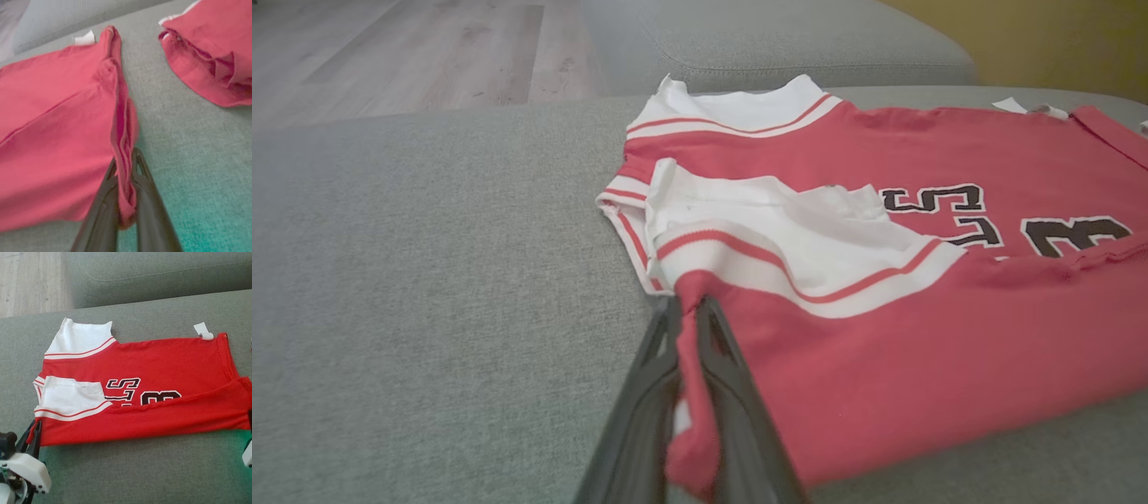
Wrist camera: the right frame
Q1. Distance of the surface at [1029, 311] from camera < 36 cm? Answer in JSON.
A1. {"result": true}

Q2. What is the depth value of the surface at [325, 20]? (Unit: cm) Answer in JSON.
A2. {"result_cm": 157.8}

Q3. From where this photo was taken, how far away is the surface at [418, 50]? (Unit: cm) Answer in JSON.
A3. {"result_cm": 136.5}

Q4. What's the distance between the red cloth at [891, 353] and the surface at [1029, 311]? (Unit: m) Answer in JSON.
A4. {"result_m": 0.073}

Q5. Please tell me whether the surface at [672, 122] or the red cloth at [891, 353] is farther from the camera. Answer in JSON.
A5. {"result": "surface at [672, 122]"}

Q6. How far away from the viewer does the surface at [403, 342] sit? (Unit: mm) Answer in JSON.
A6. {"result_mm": 139}

